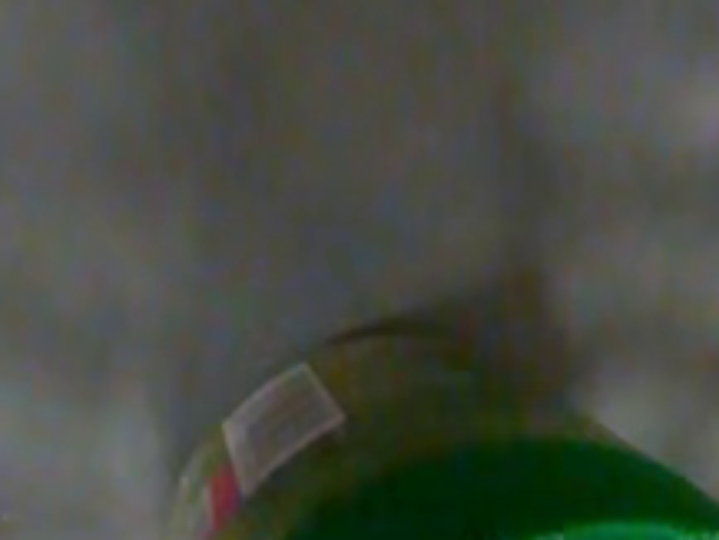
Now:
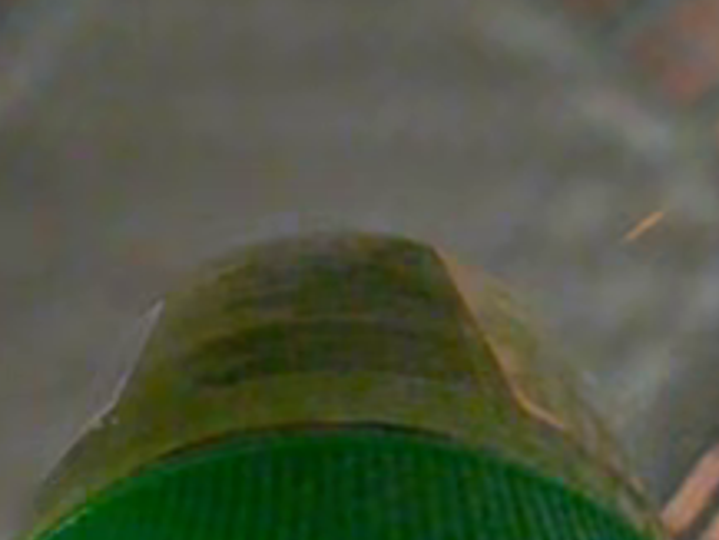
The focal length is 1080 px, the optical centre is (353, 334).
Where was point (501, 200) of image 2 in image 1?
[594, 64]
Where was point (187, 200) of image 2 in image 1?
out of view
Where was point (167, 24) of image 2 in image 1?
out of view
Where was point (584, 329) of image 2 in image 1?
[692, 323]
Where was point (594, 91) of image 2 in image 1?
out of view
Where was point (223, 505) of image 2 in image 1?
on the gripper
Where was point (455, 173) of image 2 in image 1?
out of view
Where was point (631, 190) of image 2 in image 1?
out of view
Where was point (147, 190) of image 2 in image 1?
out of view
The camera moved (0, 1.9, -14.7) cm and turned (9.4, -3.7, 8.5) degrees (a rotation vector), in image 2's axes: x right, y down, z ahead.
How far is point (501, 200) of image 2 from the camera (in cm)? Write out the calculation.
Same point in image 1: (594, 64)
Lens distortion: small
With the camera's turn undone = (594, 64) rotated by (-9.4, 3.7, -8.5) degrees = (631, 206)
Disparity in x = 631 - 501 = 130 px
Pixels from centre = 631 - 353 = 278 px
Depth = (focal length * move right - pixels from centre * move ahead) / disparity = (1080 * 0 - 278 * (-14.7)) / 130 = (0 - (-4086.6)) / 130 = 4086.6 / 130 = 31.4 cm
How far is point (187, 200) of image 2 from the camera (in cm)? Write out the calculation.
Same point in image 1: out of view, so can't triangulate
Depth: about 30.1 cm
